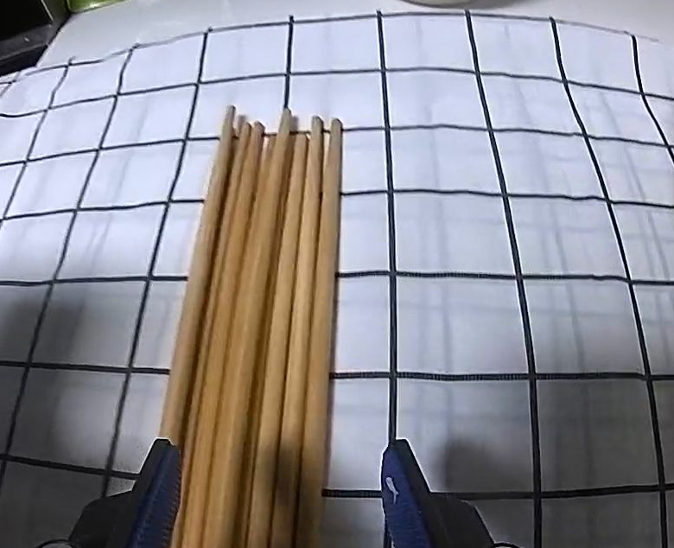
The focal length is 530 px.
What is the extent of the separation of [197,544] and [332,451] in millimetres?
52

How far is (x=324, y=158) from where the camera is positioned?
228 mm

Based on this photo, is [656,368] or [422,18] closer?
[656,368]

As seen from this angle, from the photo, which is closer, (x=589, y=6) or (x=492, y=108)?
(x=492, y=108)

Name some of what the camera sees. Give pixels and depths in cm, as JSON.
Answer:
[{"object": "checked cloth", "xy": [494, 282], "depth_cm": 18.9}, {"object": "chopsticks", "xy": [256, 401], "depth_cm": 17.1}]

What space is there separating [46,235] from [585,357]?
232 mm

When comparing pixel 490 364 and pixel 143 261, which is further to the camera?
pixel 143 261

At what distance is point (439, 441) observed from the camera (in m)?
0.16

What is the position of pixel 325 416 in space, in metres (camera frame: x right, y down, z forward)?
(-0.003, 0.045, 0.165)

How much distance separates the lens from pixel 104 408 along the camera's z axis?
173 millimetres

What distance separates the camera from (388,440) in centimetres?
16.1

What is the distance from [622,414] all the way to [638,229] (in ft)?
0.27

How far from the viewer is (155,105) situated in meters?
0.26

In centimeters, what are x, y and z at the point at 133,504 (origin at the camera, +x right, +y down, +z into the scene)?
(-3.7, 4.2, 8.6)

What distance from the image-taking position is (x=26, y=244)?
21.9cm

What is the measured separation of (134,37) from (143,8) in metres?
0.04

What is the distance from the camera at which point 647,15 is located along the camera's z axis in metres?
0.30

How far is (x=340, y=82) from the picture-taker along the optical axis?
252mm
